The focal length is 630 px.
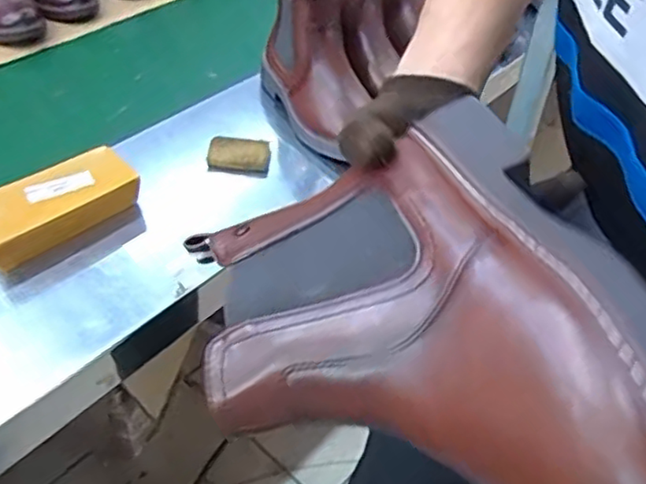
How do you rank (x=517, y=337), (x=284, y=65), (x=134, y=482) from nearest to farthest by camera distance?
1. (x=517, y=337)
2. (x=284, y=65)
3. (x=134, y=482)

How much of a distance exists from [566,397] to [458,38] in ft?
0.847

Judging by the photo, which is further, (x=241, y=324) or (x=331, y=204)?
(x=331, y=204)

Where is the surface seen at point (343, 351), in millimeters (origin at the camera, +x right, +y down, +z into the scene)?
(8, 45, 264)

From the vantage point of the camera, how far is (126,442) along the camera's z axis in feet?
3.976

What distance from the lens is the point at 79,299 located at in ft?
1.890

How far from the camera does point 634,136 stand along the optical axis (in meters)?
0.260

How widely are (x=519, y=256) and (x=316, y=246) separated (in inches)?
4.10

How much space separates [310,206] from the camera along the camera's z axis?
1.078 feet

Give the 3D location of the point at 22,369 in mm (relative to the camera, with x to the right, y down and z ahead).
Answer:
(-243, 102, 518)

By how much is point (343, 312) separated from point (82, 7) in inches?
34.18

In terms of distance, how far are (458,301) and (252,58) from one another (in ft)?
2.742

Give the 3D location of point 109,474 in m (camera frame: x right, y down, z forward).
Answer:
(-0.392, 0.424, 1.182)

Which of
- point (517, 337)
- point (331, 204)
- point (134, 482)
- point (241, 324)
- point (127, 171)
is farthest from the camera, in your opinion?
point (134, 482)

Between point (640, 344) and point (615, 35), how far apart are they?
5.29 inches

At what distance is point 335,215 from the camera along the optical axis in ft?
1.034

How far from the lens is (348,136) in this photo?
0.316 meters

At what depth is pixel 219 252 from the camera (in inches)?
13.18

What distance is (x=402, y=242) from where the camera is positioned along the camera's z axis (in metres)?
0.272

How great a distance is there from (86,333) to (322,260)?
334 millimetres

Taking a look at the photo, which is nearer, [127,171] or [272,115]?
[127,171]

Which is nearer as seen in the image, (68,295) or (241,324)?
(241,324)

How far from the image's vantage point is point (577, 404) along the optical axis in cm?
20.4
